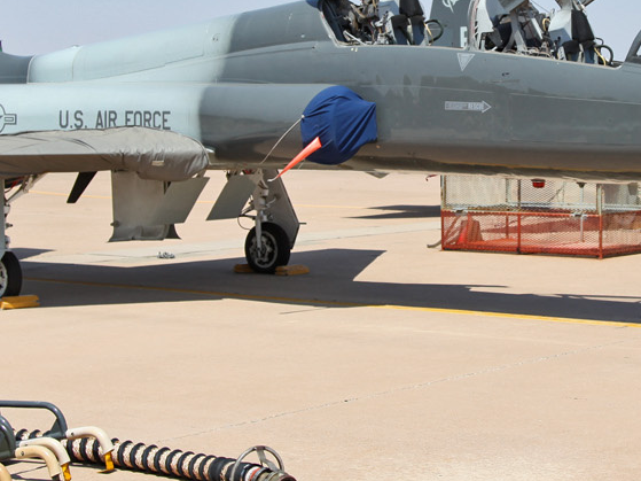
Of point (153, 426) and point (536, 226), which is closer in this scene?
point (153, 426)

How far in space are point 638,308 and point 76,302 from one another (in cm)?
508

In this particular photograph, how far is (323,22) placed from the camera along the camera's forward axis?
11.9 meters

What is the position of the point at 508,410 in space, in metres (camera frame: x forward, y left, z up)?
(7.05, -1.04, -0.93)

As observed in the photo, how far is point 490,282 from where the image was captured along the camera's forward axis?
12.9m

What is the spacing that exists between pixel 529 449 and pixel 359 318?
14.8 feet

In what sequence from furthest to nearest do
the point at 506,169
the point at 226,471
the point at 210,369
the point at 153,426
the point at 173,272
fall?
the point at 173,272, the point at 506,169, the point at 210,369, the point at 153,426, the point at 226,471

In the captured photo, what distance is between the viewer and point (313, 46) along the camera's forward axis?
11815 mm

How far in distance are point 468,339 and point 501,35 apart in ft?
9.00

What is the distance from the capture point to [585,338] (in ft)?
30.9

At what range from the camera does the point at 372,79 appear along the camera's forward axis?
36.8 ft

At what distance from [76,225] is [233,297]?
9708 millimetres

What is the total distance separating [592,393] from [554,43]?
13.1ft

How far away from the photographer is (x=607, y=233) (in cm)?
1622

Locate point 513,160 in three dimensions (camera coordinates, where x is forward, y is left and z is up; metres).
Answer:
(10.37, -1.58, 0.65)

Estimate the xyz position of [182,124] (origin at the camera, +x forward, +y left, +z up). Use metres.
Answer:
(12.23, 1.28, 1.10)

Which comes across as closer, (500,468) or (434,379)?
(500,468)

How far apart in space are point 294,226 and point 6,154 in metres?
3.94

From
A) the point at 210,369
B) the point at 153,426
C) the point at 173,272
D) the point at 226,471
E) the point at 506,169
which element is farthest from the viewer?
the point at 173,272

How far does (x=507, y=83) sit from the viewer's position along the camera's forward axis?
10.3 metres

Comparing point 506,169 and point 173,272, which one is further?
point 173,272

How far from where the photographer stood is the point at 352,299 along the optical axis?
11915mm

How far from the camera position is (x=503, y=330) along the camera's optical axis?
9.87 m
